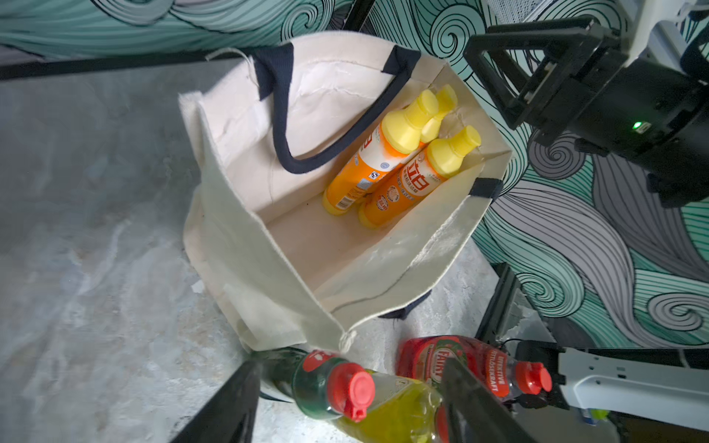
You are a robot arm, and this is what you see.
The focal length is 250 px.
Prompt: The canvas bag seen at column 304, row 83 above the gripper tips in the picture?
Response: Yes.

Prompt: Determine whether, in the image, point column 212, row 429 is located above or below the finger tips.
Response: In the image, point column 212, row 429 is below the finger tips.

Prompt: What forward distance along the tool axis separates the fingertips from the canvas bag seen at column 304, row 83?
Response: The canvas bag seen at column 304, row 83 is 185 mm ahead.

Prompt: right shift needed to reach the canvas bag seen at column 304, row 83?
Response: no

